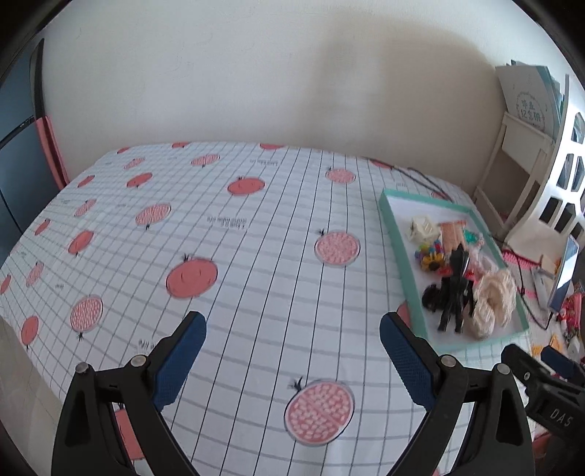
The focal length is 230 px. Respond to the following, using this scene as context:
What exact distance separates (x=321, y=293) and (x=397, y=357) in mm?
176

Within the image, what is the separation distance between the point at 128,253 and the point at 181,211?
0.119 m

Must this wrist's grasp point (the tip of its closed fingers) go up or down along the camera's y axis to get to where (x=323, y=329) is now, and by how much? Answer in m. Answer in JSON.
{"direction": "down", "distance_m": 0.053}

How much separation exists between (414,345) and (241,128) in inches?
25.42

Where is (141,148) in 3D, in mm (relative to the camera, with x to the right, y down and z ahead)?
(-495, -327, 571)

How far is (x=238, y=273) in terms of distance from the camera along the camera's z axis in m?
0.273

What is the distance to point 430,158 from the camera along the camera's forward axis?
53.3cm

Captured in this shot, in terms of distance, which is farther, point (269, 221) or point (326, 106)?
point (326, 106)

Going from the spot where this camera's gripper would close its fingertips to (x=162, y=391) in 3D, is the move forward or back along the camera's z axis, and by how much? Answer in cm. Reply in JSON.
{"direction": "back", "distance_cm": 7.5}

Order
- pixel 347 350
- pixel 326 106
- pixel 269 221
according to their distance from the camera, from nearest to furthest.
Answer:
pixel 347 350 < pixel 269 221 < pixel 326 106

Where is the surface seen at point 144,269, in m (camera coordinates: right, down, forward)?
(-0.202, 0.030, 0.263)

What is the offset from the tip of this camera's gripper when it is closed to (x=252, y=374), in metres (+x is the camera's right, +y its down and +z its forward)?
(-0.037, 0.087, 0.060)

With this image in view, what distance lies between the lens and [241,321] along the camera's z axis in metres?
0.229

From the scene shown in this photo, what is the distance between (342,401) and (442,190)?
50.9 centimetres

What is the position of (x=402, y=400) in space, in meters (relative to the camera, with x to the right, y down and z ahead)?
(0.117, 0.159, 0.173)

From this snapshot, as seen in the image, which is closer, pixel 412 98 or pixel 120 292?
pixel 120 292

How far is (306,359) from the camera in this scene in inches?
8.08

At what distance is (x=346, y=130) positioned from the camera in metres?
0.531

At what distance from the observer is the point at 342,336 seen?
0.224m

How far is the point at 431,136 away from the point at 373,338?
590mm

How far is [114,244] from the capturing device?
0.289 meters

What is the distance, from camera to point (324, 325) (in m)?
0.232

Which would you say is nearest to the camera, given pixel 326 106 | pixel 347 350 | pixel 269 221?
pixel 347 350

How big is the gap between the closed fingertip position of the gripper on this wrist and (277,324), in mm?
111

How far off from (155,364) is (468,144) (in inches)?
28.78

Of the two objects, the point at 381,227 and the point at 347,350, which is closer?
the point at 347,350

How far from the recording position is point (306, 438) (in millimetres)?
148
